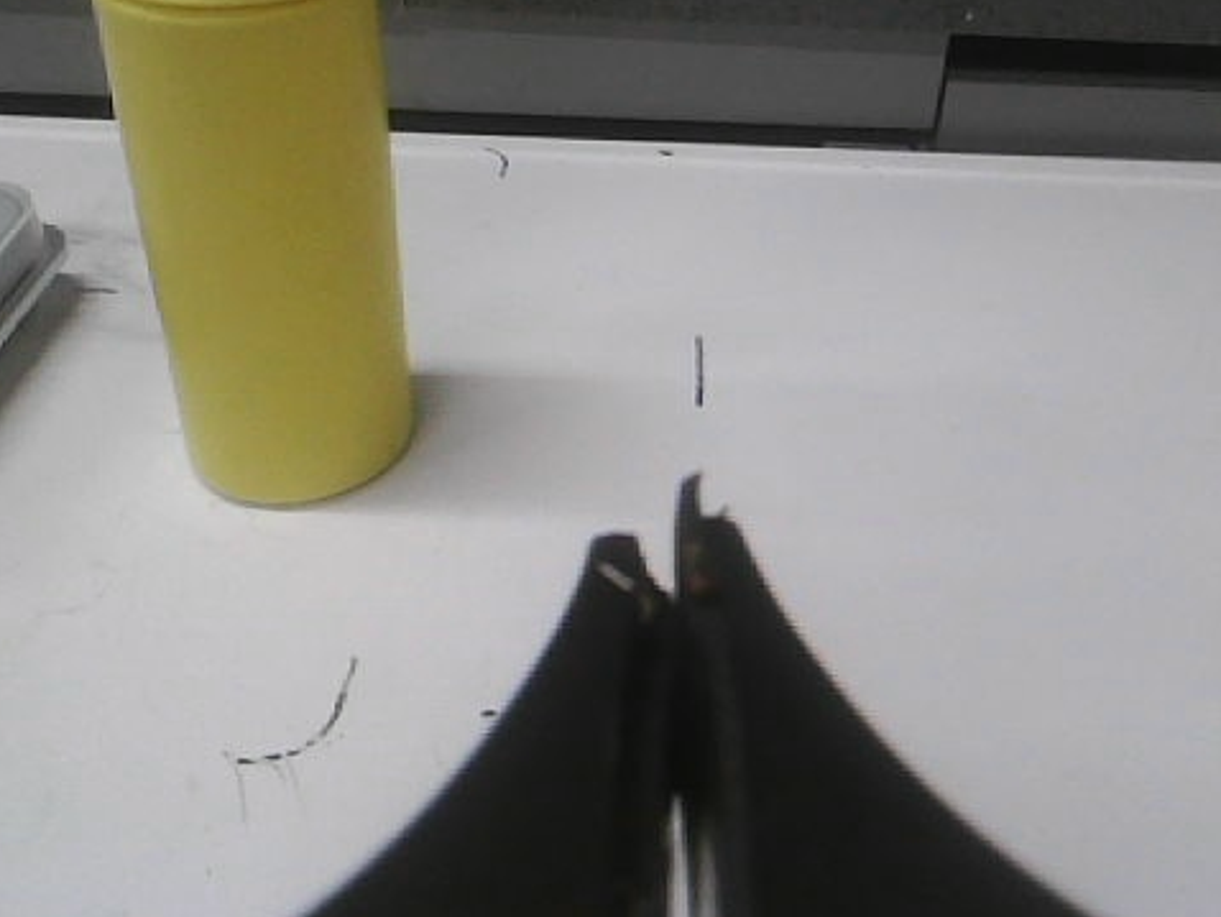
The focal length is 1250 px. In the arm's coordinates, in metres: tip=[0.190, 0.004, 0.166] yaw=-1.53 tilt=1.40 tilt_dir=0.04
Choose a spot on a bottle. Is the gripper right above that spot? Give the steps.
Bottle: pixel (264, 159)
Where the gripper would land: below the picture
Gap right in the picture ≈ -0.092 m
Gap up in the picture ≈ 0.177 m
Picture right, in the arm's axes = (cos(yaw), sin(yaw)) = (cos(-1.53), sin(-1.53)) = (0.041, -0.999)
Picture up, in the arm's axes = (-sin(yaw), cos(yaw)) = (0.999, 0.041)
Move = gap right × picture right + gap up × picture up = -0.092 × (0.041, -0.999) + 0.177 × (0.999, 0.041) = (0.173, 0.099) m
New position = tip + move = (0.190, 0.004) + (0.173, 0.099) = (0.363, 0.103) m
Distance to move = √(0.173² + 0.099²) = 0.199 m
Lined up (within 0.02 m)? 0.199 ≥ 0.02, so no
